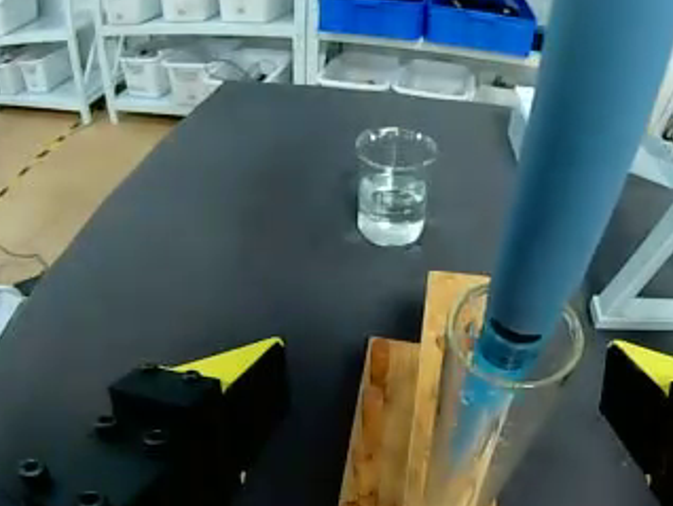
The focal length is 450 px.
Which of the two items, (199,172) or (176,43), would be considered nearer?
(199,172)

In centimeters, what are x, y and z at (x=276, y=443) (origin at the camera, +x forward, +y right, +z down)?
(25.5, -4.2, 11.6)

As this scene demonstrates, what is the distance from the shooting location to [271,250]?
37.9cm

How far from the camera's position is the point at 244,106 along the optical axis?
590mm

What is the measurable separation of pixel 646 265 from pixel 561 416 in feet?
0.395

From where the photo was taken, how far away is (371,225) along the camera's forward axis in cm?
37.2

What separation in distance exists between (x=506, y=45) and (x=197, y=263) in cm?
152.6

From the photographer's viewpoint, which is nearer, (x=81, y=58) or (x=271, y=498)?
(x=271, y=498)

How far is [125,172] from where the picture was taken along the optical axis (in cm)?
187.1

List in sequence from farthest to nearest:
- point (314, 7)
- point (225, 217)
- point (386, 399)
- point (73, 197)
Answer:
point (73, 197) > point (314, 7) > point (225, 217) > point (386, 399)

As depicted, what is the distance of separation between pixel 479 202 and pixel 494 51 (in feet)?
4.423

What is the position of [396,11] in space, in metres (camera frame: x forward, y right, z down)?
(1.475, 0.190, -0.888)

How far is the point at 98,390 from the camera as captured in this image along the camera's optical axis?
27.6 cm

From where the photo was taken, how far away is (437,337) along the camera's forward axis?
20.5 centimetres

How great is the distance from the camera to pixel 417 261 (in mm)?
368

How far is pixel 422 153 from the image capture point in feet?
1.166

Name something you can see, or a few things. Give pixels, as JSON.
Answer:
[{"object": "test tube", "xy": [481, 437]}, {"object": "beaker", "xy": [394, 189]}]

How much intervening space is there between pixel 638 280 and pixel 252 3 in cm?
183.8
